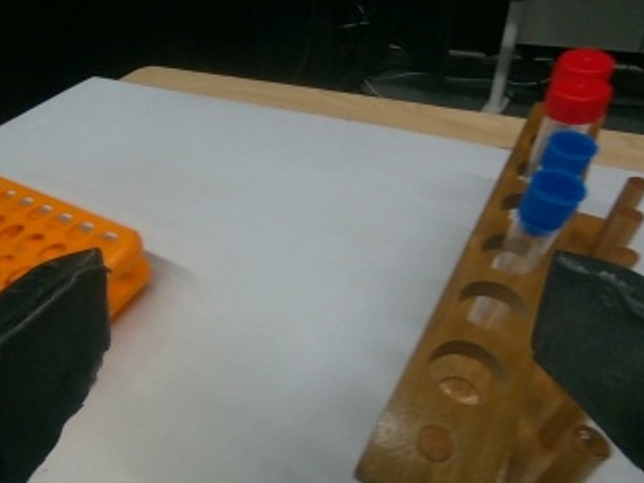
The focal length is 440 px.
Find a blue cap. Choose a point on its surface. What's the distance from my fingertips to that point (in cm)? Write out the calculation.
Where the fingertips would meet: at (309, 266), depth: about 11.2 cm
Blue cap: at (556, 194), depth: about 14.1 cm
Forward = object depth - fingertip depth = 14.1 - 11.2 = 2.9 cm
Right of the fingertips: about 8.3 cm
Down from the fingertips: about -2.2 cm
Straight-line distance = sqrt(forward^2 + right^2 + down^2) = sqrt(2.9^2 + 8.3^2 + (-2.2)^2) = 9.1 cm
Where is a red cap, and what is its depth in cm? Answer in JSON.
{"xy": [578, 95], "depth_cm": 16.7}
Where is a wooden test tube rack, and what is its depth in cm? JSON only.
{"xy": [481, 423], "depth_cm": 12.5}
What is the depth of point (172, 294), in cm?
29.4
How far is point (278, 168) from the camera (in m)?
0.393
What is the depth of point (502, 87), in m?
1.563
